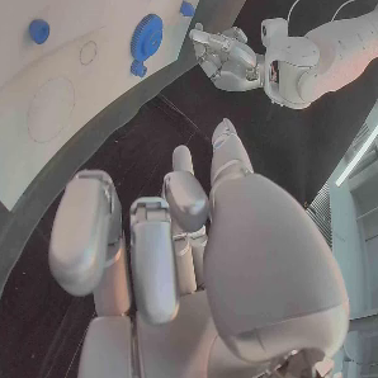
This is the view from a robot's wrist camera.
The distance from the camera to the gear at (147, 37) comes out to 8.1in.
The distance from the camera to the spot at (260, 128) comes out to 39.3in.
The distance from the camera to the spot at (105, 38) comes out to 6.5in.
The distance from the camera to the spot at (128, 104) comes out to 12.6in.
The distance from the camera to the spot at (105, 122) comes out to 11.1in.
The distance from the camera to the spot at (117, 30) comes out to 6.8in.
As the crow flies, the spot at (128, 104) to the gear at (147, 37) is 5.2in.
